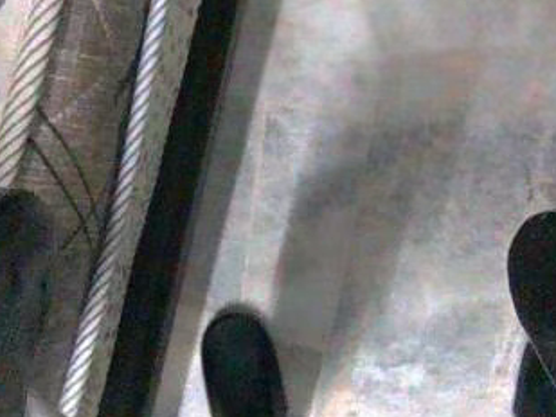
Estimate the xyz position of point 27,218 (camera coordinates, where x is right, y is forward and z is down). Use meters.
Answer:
(-0.032, 0.090, 0.001)

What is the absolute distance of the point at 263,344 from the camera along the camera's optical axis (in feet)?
2.105

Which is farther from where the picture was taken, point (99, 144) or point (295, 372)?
point (295, 372)

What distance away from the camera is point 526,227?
106 mm

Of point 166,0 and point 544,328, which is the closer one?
point 544,328

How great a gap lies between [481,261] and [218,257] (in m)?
0.237

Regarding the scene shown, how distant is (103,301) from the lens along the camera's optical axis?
1.007 feet

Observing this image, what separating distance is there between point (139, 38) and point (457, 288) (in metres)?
0.458

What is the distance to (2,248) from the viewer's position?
3.20 inches

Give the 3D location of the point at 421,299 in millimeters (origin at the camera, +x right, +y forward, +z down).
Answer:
(129, 671, 81)

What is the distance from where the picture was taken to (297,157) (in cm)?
66.4

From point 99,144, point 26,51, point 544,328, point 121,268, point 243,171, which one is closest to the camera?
point 544,328

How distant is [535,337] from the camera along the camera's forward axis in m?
0.103

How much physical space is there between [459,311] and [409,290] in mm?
49

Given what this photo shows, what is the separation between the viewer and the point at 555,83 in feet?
2.190

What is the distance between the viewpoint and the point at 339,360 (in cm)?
67.1

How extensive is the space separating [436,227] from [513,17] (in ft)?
0.665

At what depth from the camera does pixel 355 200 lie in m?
0.668

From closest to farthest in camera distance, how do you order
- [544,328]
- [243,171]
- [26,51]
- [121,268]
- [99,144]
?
[544,328] < [26,51] < [99,144] < [121,268] < [243,171]

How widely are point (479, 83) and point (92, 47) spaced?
0.477 meters

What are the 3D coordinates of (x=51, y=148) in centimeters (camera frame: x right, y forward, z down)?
(-8.2, 25.9, -2.2)

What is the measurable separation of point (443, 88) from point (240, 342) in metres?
0.290

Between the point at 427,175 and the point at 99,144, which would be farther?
the point at 427,175
